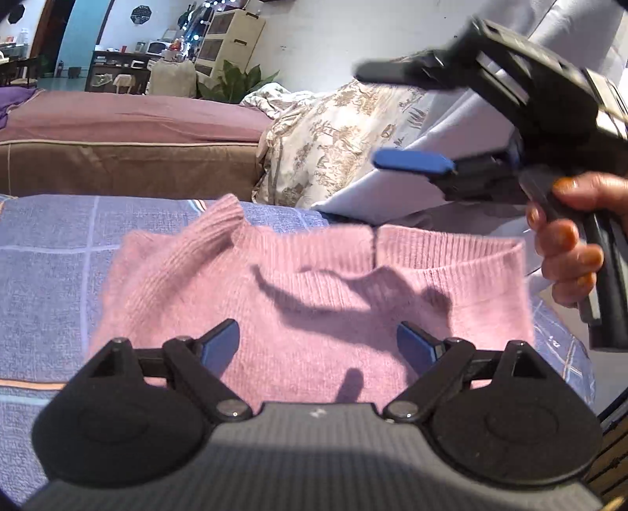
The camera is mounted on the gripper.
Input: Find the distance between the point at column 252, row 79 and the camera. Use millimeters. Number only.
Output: 1714
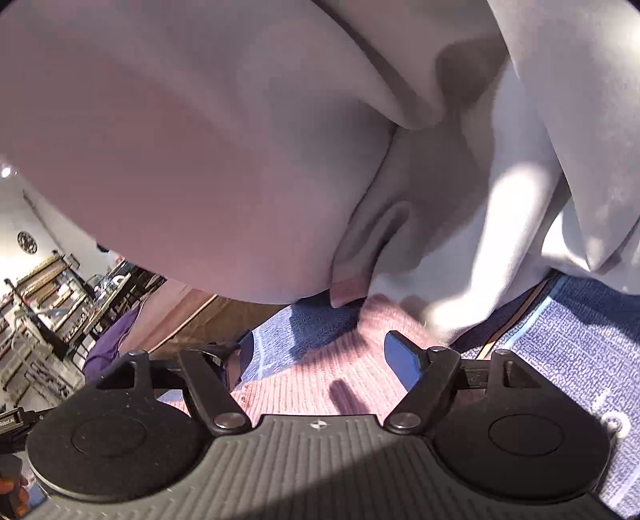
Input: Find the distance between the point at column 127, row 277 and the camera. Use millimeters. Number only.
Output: 2916
